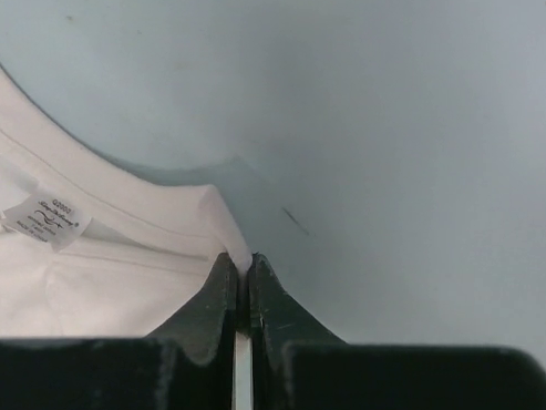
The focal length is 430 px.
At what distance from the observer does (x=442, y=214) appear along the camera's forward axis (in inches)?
5.44

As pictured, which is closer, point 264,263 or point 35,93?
point 264,263

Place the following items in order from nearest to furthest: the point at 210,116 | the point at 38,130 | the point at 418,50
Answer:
the point at 418,50 → the point at 210,116 → the point at 38,130

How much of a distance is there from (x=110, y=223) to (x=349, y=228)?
0.093 meters

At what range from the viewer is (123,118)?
0.160 meters

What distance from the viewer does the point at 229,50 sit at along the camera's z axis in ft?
0.462

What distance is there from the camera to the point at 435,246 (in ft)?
0.466

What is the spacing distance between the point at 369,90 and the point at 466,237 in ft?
0.181

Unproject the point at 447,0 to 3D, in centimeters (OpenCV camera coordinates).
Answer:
(4.7, -5.5, 11.9)

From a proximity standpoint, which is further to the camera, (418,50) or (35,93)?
(35,93)

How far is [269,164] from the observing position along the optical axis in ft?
0.490

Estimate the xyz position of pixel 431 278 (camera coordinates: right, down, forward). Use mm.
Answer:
(52, 24, 146)

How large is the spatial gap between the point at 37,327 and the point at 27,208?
0.209 feet

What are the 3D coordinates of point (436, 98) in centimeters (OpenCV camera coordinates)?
(4.7, -3.1, 12.8)

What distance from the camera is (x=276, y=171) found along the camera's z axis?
0.490ft

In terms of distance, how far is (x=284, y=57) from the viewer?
136 mm

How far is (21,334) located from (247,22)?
18.5cm

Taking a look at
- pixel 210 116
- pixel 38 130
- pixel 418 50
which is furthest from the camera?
pixel 38 130

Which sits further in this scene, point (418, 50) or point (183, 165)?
point (183, 165)

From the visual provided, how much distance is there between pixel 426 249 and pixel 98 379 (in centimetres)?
12.8

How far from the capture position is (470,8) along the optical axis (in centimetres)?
11.9

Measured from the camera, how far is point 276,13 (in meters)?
0.133

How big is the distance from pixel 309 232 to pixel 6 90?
134 millimetres
